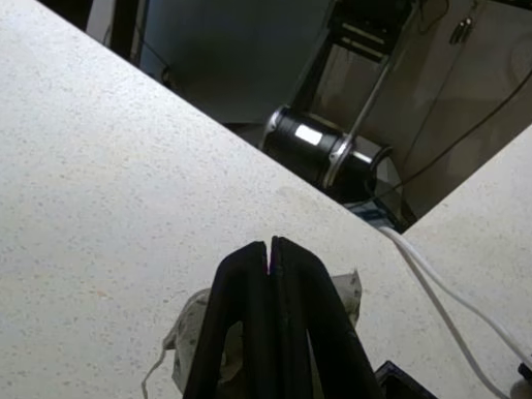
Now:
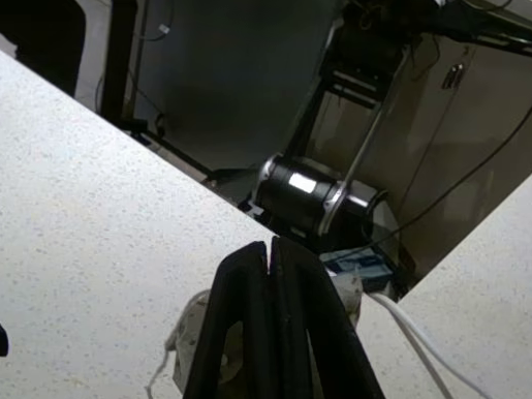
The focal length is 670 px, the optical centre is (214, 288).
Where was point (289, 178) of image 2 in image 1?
[296, 129]
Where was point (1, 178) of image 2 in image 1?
[24, 109]
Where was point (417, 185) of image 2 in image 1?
[421, 141]
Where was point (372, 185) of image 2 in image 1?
[376, 142]
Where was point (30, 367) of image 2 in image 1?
[58, 280]
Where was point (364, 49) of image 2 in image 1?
[373, 1]
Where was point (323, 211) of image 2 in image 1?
[328, 163]
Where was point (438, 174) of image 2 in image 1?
[442, 130]
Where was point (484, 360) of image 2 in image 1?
[482, 289]
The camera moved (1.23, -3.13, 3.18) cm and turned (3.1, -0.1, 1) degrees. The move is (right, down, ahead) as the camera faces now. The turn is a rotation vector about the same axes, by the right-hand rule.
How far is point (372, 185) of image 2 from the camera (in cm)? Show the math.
Match in image 1: (376, 142)
Lens distortion: small
Without the rotation = (376, 142) rotated by (-3.1, 0.1, -1) degrees = (373, 177)
Shift in y = 177 − 185 = -8 px, too small to triangulate
Depth ≈ 174.5 cm
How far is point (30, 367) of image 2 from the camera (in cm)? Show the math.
Match in image 1: (58, 280)
Lens distortion: small
Without the rotation = (58, 280) rotated by (-3.1, 0.1, -1) degrees = (59, 319)
Shift in y = 319 − 367 = -48 px
Pixels from centre = 319 − 288 = 31 px
Depth = (focal length × move down − pixels from centre × move ahead) ÷ shift = (670 × (-3.13) − 31 × 3.18) ÷ (-48) = (-2097.1 − 98.58) ÷ (-48) = -2195.68 ÷ (-48) = 45.7 cm
